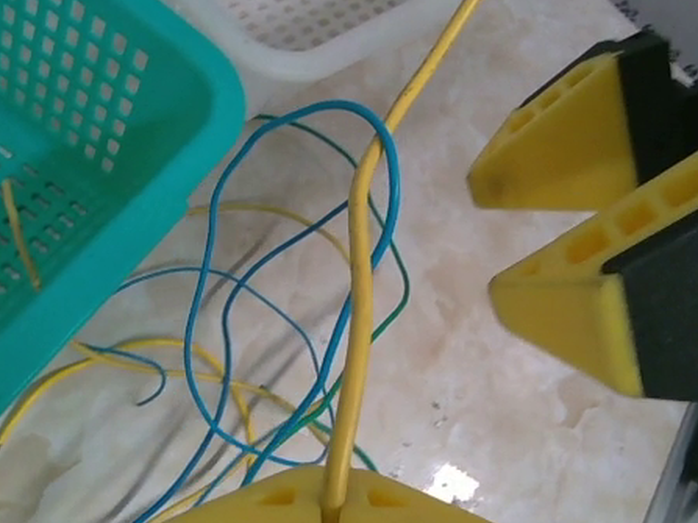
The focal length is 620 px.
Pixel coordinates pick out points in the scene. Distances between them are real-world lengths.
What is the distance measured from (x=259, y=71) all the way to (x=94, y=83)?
0.253 ft

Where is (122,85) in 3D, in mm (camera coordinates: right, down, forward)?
(-97, -75, 260)

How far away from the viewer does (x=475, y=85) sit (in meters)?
0.453

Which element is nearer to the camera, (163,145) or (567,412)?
(163,145)

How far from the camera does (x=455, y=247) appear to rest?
389 mm

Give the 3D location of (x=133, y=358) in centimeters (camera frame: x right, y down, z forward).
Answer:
(-10.2, 4.6, 28.7)

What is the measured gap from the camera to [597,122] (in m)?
0.210

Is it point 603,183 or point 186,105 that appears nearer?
point 603,183

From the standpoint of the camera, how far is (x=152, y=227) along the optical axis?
0.205 m

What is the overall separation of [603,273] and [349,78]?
1.006 feet

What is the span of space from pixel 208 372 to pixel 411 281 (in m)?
0.132

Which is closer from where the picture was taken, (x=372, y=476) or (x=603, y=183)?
(x=372, y=476)

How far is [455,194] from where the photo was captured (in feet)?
1.329

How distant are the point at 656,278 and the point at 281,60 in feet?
0.587

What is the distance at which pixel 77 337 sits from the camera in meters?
0.281

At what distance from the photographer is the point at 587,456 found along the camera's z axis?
368 millimetres

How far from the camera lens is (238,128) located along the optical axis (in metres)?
0.234
